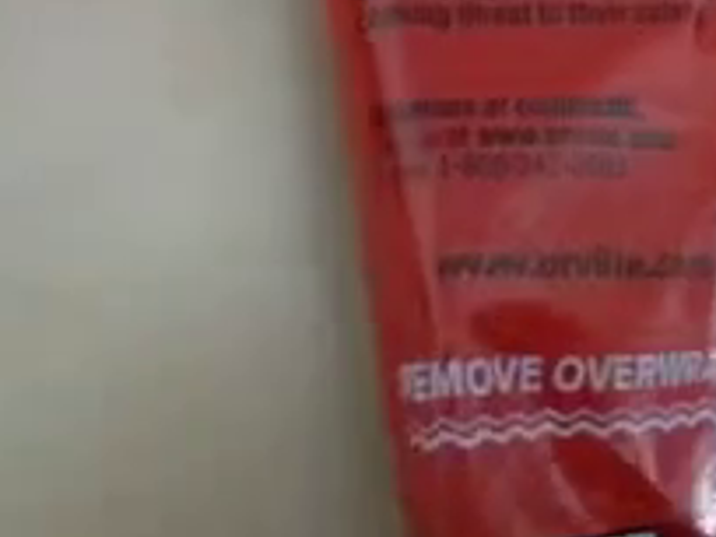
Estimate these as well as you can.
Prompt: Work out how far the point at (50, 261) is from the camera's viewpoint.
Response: approximately 3.7 in

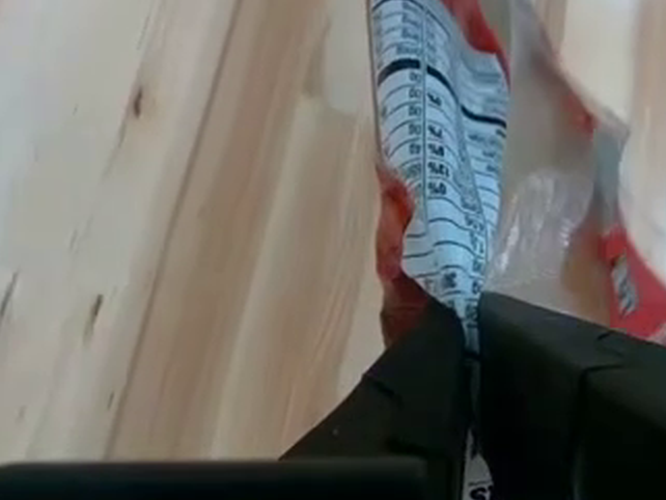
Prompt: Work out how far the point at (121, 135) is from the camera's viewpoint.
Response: approximately 9.7 in

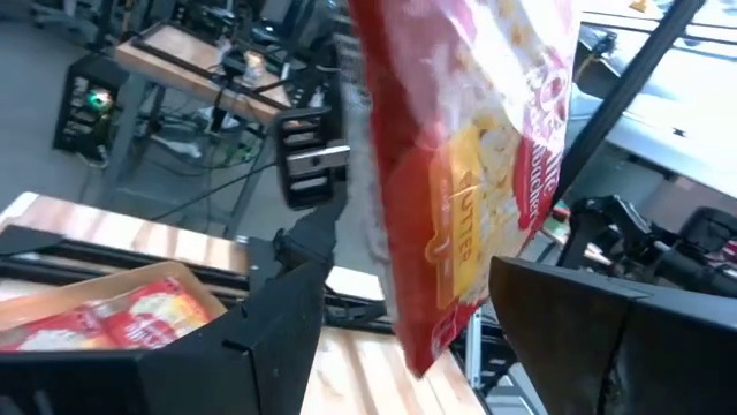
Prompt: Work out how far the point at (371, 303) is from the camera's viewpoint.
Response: approximately 27.5 in

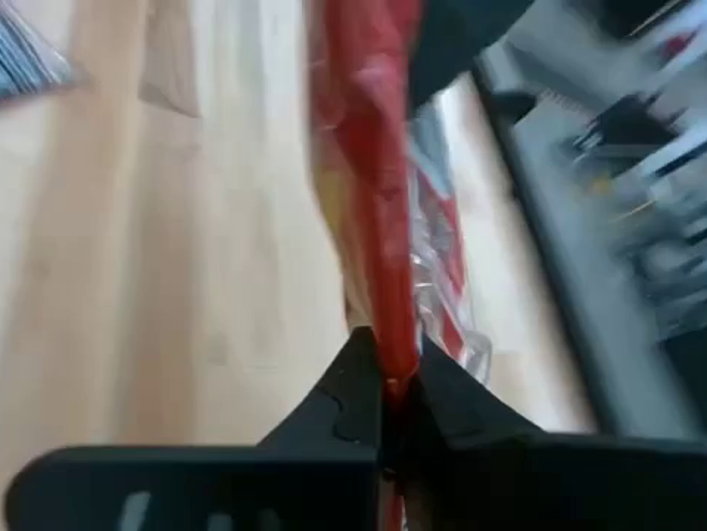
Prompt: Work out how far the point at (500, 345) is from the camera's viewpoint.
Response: approximately 14.2 in

